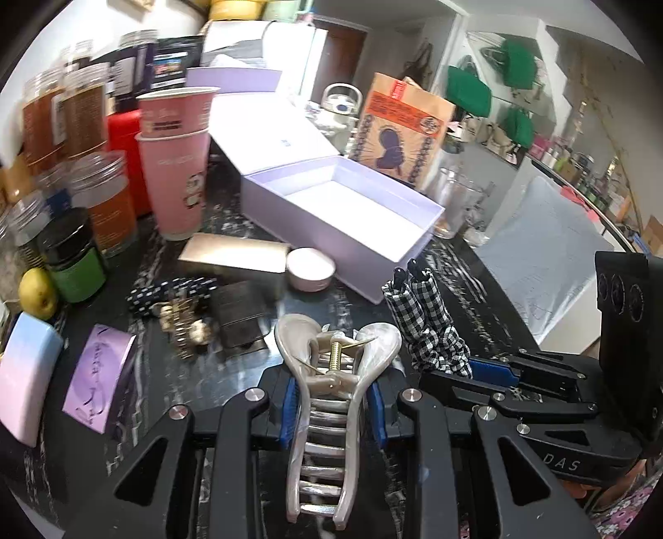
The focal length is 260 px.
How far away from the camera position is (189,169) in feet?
0.706

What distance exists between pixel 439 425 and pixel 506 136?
2.751m

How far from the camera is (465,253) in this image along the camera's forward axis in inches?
16.25

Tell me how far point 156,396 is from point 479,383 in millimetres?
221

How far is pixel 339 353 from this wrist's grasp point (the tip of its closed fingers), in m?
0.031

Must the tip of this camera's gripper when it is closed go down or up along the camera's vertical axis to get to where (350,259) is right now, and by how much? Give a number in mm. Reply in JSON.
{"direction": "up", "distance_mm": 57}

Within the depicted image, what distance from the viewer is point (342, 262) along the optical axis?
10.73 inches

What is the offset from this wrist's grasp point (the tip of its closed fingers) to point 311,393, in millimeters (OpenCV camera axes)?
(-7, 7, -43)

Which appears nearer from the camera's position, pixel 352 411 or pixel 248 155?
pixel 352 411

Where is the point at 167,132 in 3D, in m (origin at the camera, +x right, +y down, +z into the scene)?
(-0.152, -0.137, 0.170)

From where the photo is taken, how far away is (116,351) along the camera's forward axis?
14.5 cm

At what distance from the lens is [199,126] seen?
192 mm

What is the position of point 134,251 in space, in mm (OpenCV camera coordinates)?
(-237, -35, 239)

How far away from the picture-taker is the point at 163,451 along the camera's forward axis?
1.98 inches

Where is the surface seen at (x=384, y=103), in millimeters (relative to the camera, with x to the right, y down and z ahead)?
(95, -311, 360)

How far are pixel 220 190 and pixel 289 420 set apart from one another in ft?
1.301

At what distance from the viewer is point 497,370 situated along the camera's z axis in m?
0.130

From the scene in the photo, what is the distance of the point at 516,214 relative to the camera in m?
0.738

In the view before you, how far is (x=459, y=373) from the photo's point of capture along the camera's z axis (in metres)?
0.132

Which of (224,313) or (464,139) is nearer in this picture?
(224,313)

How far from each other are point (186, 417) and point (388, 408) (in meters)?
0.065

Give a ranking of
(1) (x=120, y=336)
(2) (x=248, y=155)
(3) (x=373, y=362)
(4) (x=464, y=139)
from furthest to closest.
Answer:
(4) (x=464, y=139) > (2) (x=248, y=155) > (1) (x=120, y=336) > (3) (x=373, y=362)

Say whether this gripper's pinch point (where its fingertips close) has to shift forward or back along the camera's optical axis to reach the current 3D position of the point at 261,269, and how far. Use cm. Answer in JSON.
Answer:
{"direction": "forward", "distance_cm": 8.6}

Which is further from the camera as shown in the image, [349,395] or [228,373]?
[228,373]

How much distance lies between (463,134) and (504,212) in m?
0.798

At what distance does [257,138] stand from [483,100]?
6.702 feet

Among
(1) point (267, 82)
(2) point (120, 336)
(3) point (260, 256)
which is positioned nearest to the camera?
(2) point (120, 336)
